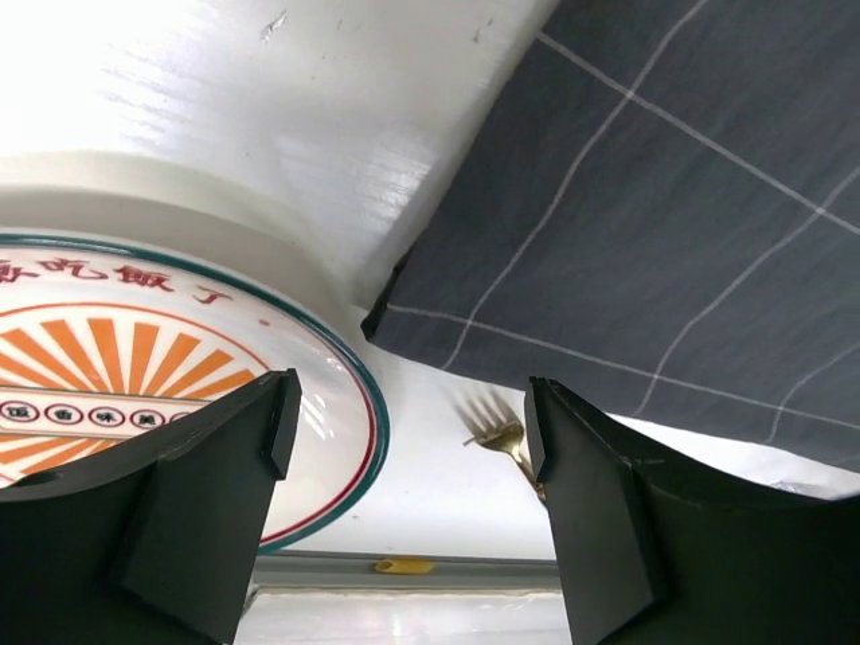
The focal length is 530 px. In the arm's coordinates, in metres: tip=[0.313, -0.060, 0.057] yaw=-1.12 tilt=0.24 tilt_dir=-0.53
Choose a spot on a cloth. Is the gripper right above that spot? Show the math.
Cloth: pixel (645, 229)
Spot straight below the gripper: (391, 307)
Gap right in the image ≈ 0.089 m
Gap up in the image ≈ 0.016 m
Image right, in the arm's axes = (cos(yaw), sin(yaw)) = (cos(-1.12), sin(-1.12)) = (0.436, -0.900)
Image up, in the arm's axes = (-sin(yaw), cos(yaw)) = (0.900, 0.436)
Move = gap right · image right + gap up · image up = 0.089 · (0.436, -0.900) + 0.016 · (0.900, 0.436) = (0.053, -0.073) m
New position = tip + move = (0.313, -0.060) + (0.053, -0.073) = (0.366, -0.133) m
Length of the move = √(0.053² + (-0.073)²) = 0.090 m
Lined up (within 0.02 m)? 0.090 ≥ 0.02, so no
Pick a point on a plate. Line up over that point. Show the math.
Plate: pixel (135, 350)
Spot straight below the gripper: (391, 307)
Gap right in the image ≈ -0.088 m
Gap up in the image ≈ -0.014 m
Image right, in the arm's axes = (cos(yaw), sin(yaw)) = (cos(-1.12), sin(-1.12)) = (0.436, -0.900)
Image up, in the arm's axes = (-sin(yaw), cos(yaw)) = (0.900, 0.436)
Move = gap right · image right + gap up · image up = -0.088 · (0.436, -0.900) + (-0.014) · (0.900, 0.436) = (-0.051, 0.073) m
New position = tip + move = (0.313, -0.060) + (-0.051, 0.073) = (0.262, 0.013) m
Length of the move = √((-0.051)² + 0.073²) = 0.089 m
Already lined up (within 0.02 m)? 0.089 ≥ 0.02, so no
